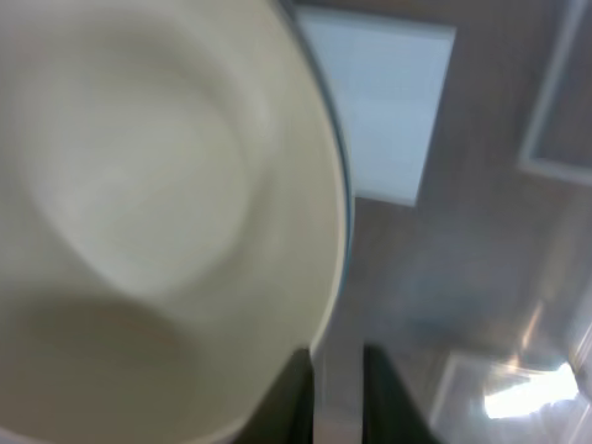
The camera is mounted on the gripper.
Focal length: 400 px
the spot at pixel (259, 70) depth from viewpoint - 154 mm
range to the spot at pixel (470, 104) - 166 mm
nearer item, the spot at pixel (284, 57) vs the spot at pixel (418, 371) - The spot at pixel (284, 57)
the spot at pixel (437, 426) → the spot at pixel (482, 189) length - 141 mm
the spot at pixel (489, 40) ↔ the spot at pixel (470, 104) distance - 26 mm
